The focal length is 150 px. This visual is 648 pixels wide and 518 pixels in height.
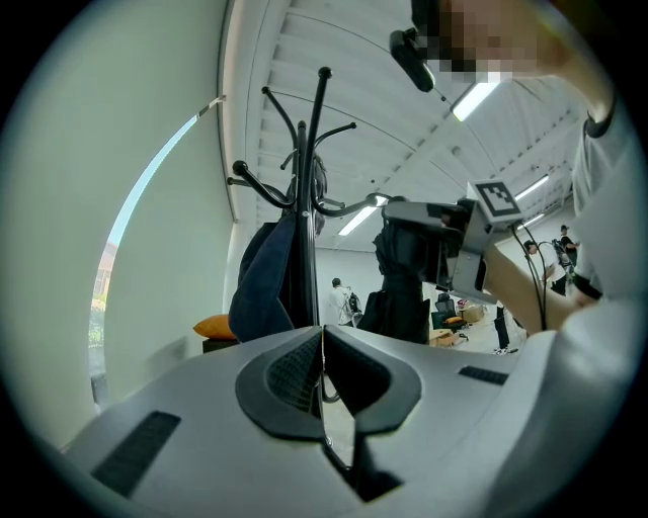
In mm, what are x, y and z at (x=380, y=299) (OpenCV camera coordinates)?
(80, 64, 200)

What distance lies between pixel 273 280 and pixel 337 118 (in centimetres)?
176.8

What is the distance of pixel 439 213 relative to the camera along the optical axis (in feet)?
0.49

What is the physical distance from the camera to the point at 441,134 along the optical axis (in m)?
1.21

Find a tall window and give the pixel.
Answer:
(124, 217)

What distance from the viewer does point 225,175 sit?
4.537 feet

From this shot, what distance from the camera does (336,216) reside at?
0.28 meters

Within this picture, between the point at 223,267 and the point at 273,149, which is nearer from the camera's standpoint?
the point at 273,149

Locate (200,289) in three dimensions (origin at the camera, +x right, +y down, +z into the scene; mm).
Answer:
(-1047, 310, 1093)

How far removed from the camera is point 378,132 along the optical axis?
1.37 meters

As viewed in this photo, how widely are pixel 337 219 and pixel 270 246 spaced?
2894 millimetres

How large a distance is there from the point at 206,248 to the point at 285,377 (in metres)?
1.54

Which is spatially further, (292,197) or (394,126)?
(394,126)

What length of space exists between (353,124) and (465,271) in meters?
0.49

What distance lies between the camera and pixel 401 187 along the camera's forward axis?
2197 millimetres

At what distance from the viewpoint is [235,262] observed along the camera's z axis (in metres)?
2.01

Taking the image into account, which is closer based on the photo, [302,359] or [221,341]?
[302,359]

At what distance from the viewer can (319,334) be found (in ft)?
0.32
